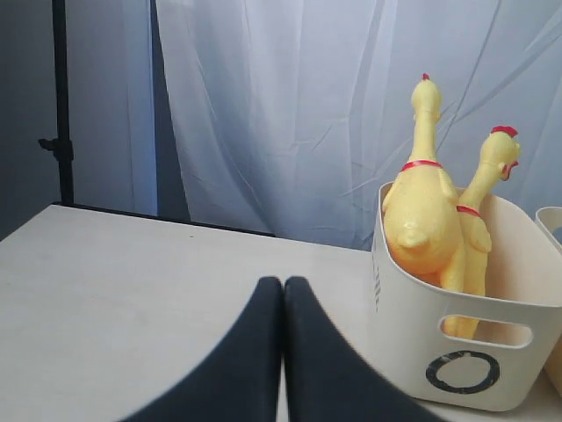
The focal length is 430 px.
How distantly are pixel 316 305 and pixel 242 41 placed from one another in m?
0.702

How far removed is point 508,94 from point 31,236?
2.436 ft

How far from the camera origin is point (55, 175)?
0.920m

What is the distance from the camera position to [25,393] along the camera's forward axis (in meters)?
0.397

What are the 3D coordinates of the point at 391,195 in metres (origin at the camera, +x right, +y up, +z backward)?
(0.126, -0.005, -0.490)

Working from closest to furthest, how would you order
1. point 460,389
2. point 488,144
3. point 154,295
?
point 460,389 → point 154,295 → point 488,144

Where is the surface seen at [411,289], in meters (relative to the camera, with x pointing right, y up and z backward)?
(0.117, -0.087, -0.386)

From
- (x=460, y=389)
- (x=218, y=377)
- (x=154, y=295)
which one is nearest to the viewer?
(x=218, y=377)

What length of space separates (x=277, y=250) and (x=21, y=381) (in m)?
0.349

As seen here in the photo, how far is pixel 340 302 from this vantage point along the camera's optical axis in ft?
1.828

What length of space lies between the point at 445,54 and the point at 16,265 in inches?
26.45

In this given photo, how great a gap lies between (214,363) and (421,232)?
0.380 meters

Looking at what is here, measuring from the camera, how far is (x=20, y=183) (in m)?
0.965

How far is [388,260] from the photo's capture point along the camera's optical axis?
0.411 metres

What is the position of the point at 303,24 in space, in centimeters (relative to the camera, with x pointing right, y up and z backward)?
(3.8, 26.5, -69.1)

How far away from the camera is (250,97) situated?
0.782 metres

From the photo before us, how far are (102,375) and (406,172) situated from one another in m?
0.379

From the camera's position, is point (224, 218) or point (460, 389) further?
point (224, 218)

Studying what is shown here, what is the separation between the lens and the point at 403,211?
1.474 feet

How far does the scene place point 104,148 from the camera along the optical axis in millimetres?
1035

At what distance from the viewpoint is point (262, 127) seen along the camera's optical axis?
0.802 meters

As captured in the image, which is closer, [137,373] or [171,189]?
[137,373]

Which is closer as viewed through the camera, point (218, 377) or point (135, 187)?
point (218, 377)
